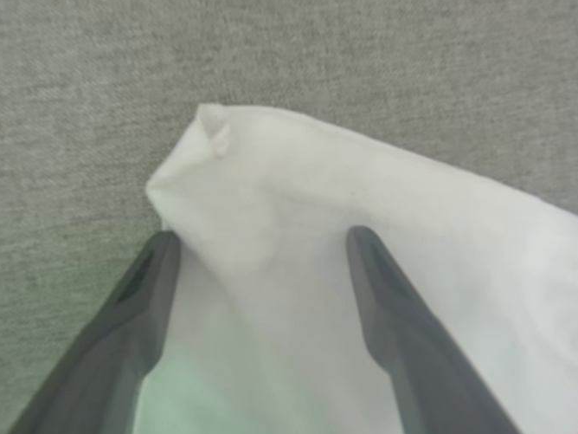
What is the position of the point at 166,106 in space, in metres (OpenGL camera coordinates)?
(-0.032, 0.029, -0.111)

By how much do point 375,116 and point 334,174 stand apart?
0.020 meters

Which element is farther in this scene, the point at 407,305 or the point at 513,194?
the point at 513,194

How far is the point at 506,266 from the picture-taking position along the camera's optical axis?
0.390ft

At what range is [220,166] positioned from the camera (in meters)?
0.110

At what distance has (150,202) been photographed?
110 millimetres

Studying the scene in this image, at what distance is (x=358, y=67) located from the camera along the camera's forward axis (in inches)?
4.57

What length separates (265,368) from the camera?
11.4cm

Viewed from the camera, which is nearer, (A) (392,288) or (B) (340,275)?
(A) (392,288)

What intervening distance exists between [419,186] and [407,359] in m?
0.059

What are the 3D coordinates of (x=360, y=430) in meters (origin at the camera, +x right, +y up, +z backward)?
(0.018, -0.055, -0.111)

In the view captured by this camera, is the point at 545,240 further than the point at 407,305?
Yes

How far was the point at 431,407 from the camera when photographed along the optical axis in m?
0.065

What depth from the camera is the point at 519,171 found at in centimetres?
12.1

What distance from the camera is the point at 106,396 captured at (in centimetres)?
6.5

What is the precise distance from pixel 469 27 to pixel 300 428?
120mm

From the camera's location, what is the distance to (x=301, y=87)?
114 mm

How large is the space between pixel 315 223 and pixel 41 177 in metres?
0.072

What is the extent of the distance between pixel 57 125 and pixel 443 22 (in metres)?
0.109

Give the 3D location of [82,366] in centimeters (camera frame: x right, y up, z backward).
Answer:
(-3.3, -2.4, -6.7)
